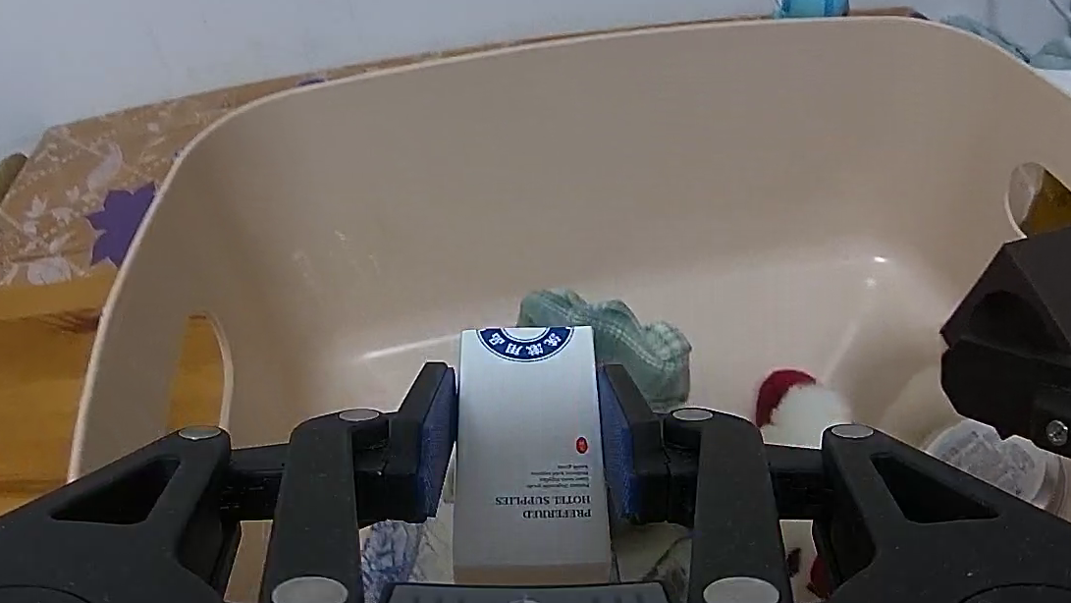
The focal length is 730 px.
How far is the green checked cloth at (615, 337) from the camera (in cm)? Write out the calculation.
Actual size ~ 5.7 cm
Edges: (539, 291), (689, 382)
Size in the image = sqrt((689 - 539)**2 + (382 - 291)**2) = 175 px
Distance = focal length * actual size / size in the image = 730 * 5.7 / 175 = 23.8 cm
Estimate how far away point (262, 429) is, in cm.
22.2
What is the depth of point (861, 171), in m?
0.291
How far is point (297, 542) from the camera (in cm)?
6.9
